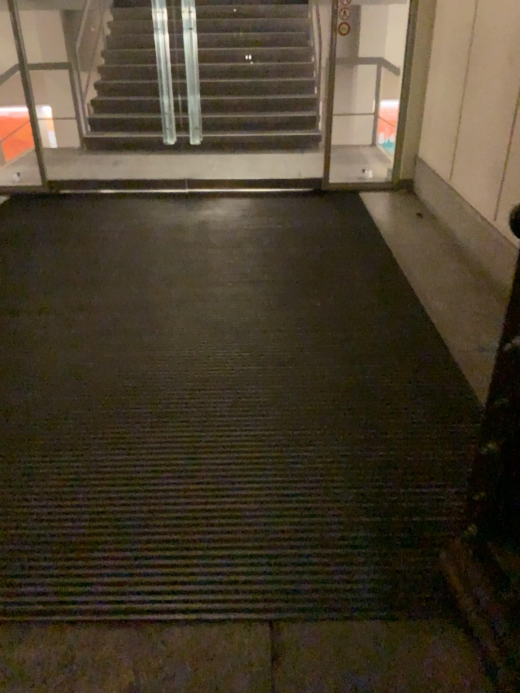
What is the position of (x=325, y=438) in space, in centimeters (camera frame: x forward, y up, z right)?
(223, -38, 25)

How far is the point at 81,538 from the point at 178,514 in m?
0.31

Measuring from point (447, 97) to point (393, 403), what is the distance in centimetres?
272

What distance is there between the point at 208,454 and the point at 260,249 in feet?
6.98

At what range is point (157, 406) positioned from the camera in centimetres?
243

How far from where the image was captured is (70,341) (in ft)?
9.61

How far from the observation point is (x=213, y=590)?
1641 millimetres

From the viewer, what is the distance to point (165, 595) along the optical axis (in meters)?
1.62

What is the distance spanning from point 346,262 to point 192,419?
184 centimetres

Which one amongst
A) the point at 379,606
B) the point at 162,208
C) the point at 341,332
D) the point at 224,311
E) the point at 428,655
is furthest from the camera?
the point at 162,208

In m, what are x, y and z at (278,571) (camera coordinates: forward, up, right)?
(1.70, -0.68, 0.06)

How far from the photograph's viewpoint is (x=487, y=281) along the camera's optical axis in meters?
3.46

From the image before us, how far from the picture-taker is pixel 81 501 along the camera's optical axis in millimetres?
1956

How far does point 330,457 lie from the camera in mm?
2133

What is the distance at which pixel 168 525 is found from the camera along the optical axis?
1.86 meters

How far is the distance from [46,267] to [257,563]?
2710 millimetres

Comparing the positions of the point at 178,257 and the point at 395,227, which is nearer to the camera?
the point at 178,257

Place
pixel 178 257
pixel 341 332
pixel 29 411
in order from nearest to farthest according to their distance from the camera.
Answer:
1. pixel 29 411
2. pixel 341 332
3. pixel 178 257

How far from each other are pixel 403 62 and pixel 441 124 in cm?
93

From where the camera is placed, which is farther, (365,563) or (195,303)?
(195,303)

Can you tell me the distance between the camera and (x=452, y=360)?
8.89ft

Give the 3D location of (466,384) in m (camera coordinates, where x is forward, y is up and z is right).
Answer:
(2.54, -0.20, 0.90)

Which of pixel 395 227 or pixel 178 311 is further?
pixel 395 227
